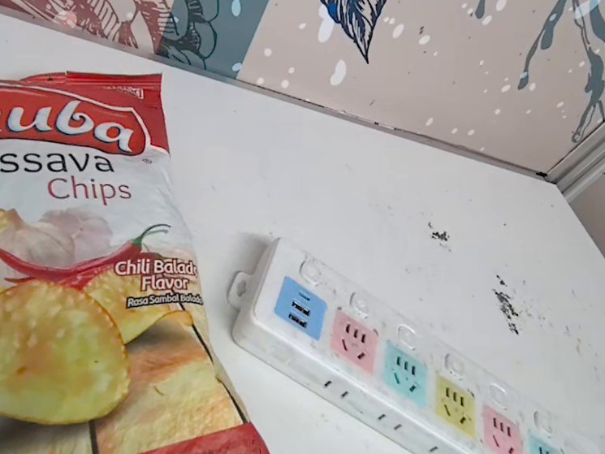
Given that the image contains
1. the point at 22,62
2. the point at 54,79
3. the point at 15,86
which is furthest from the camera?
the point at 22,62

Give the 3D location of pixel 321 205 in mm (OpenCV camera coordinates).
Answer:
(16, -18, 491)

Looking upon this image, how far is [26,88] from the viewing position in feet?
1.041

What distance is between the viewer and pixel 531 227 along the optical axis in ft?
2.289

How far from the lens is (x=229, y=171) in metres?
0.449

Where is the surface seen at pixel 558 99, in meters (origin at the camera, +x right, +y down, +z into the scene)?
(0.344, -0.161, 0.763)

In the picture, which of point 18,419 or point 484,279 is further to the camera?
point 484,279

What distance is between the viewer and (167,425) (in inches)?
9.42

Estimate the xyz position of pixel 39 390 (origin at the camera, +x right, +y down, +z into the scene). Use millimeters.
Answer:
(-112, 65, 225)

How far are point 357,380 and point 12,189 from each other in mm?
222

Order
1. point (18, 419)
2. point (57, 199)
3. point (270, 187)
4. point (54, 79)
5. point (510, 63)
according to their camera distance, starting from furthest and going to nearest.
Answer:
1. point (510, 63)
2. point (270, 187)
3. point (54, 79)
4. point (57, 199)
5. point (18, 419)

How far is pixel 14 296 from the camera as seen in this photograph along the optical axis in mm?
237

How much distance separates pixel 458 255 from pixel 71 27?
421mm

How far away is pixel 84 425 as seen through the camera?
0.227 metres

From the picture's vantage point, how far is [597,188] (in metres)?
0.851

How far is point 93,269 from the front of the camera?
25.8 centimetres

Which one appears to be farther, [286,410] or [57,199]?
[286,410]

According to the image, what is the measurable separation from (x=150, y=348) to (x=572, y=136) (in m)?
0.768

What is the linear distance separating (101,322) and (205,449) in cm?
7.1

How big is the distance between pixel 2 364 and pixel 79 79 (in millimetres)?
200

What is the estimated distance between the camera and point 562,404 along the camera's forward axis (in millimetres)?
505

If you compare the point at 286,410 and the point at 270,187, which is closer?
the point at 286,410

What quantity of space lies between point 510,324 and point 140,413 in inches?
15.90
